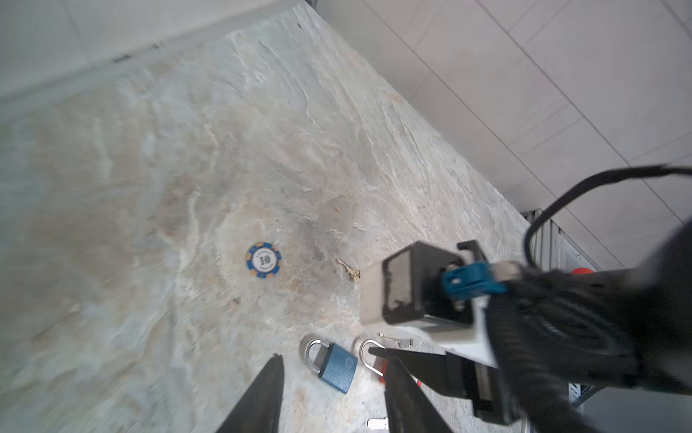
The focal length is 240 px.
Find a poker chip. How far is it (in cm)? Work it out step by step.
Position in the image: (263, 257)
Edge pixels: (250, 248), (276, 273)
Size in pixels = √((276 - 250)² + (273 - 248)²) = 36 px
True size ≈ 4.2 cm
Depth = focal length · true size / size in pixels = 240 · 4.2 / 36 = 28.0 cm
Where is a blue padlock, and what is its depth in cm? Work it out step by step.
Position in the image: (335, 372)
Edge pixels: (306, 347), (353, 377)
Size in pixels = √((353 - 306)² + (377 - 347)²) = 56 px
True size ≈ 6.2 cm
Depth = focal length · true size / size in pixels = 240 · 6.2 / 56 = 26.6 cm
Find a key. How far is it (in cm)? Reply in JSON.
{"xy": [354, 272], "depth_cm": 33.1}
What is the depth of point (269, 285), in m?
0.282
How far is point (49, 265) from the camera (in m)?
0.213
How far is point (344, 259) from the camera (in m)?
0.334
